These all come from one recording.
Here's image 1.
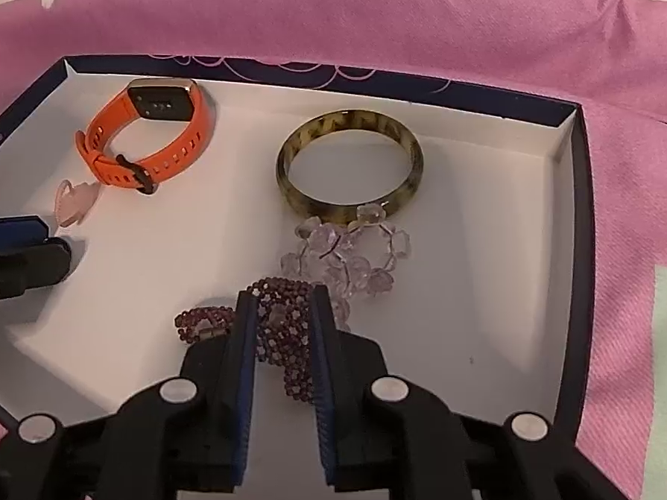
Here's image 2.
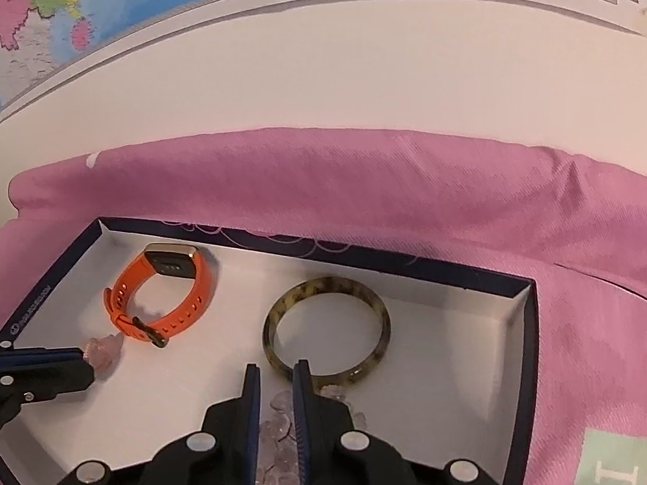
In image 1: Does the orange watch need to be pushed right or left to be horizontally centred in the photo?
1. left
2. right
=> 2
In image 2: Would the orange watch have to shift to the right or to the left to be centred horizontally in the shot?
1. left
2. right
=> 2
